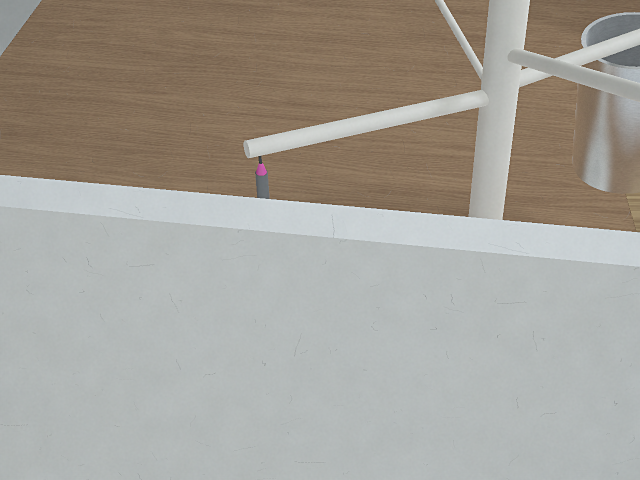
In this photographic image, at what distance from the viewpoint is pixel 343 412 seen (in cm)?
48.0

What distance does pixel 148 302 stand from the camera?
0.451 meters

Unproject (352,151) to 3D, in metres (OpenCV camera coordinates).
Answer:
(0.030, -0.081, 0.941)

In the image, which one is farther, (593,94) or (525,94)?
(525,94)

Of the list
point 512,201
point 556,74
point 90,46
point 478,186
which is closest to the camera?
point 556,74

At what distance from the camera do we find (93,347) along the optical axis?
1.570 ft

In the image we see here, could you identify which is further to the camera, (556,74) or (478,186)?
(478,186)

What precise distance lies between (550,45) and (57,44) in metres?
0.518

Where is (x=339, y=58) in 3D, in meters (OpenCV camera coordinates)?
(0.020, -0.187, 1.059)

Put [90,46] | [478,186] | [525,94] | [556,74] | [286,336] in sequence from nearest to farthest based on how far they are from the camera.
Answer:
[286,336] → [556,74] → [478,186] → [525,94] → [90,46]

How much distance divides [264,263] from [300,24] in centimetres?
73.0

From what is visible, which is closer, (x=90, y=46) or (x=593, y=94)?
(x=593, y=94)

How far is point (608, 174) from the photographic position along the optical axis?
0.750 metres

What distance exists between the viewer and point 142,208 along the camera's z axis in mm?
424

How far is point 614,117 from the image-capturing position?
2.348 ft

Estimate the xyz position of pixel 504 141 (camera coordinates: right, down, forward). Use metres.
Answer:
(0.123, -0.066, 0.686)

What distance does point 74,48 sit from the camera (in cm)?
108.5

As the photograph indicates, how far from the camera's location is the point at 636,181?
0.749m

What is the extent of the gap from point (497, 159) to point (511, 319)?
0.291 meters

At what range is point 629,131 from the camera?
0.719 metres

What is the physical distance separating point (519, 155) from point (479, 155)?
0.243 meters

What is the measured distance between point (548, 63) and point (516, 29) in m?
0.039

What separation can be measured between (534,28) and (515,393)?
28.37 inches
